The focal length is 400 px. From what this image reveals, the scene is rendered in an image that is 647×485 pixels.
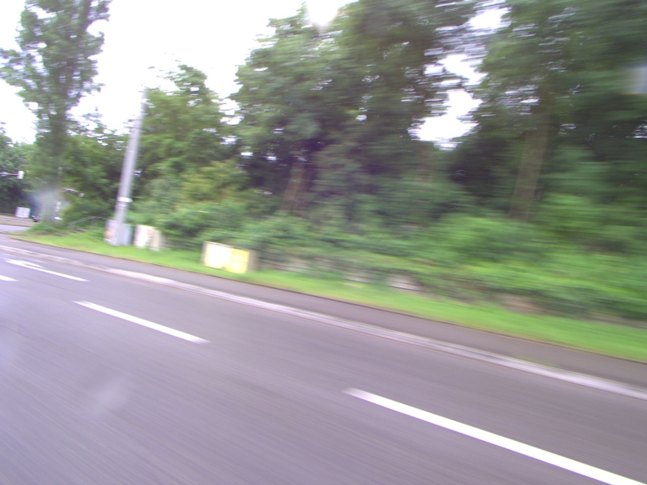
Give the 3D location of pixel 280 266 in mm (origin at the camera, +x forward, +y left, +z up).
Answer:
(15562, 1655, -895)

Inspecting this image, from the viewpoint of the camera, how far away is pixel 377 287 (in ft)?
41.5

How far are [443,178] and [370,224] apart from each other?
4.03 m

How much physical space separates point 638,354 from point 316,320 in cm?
648

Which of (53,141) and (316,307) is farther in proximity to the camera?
(53,141)

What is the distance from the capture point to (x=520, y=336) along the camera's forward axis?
8.75 metres

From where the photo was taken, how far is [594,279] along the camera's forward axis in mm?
9711

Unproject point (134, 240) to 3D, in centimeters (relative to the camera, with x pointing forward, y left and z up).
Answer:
(2210, 1025, 10)

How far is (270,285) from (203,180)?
13.4m

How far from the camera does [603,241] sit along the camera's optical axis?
37.9 feet

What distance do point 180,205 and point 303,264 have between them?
10.4m

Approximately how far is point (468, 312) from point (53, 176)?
2749 cm

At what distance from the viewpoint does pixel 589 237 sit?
11.5 meters

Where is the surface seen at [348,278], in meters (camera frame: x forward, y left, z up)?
(13.78, -0.89, -1.19)

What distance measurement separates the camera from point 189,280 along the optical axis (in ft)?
40.7

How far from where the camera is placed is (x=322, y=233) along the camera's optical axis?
581 inches

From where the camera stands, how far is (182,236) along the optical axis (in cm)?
1894

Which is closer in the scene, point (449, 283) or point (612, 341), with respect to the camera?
point (612, 341)

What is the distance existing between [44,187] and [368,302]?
87.7ft

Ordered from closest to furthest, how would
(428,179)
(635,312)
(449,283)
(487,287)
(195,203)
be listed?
(635,312) → (487,287) → (449,283) → (428,179) → (195,203)

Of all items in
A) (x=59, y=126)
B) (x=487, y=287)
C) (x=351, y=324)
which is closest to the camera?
(x=351, y=324)

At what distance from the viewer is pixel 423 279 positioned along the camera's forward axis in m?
12.0

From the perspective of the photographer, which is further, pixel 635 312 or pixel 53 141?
pixel 53 141
